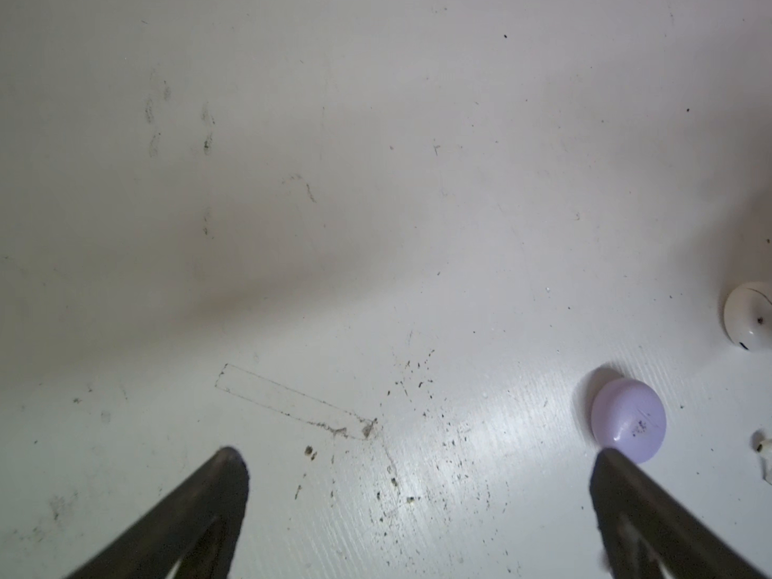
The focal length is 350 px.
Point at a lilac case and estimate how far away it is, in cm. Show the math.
Pixel: (628, 419)
Opposite edges: (592, 401), (665, 434)
Size in the image = sqrt((665 - 592)**2 + (434 - 401)**2) = 80 px
True size ~ 5.0 cm
Distance from the camera = focal length * true size / size in the image = 350 * 5.0 / 80 = 21.9 cm
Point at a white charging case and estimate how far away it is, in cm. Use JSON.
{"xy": [756, 316], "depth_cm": 26.5}
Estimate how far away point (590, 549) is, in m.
0.23
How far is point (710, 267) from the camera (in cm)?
27.4
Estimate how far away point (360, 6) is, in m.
0.22
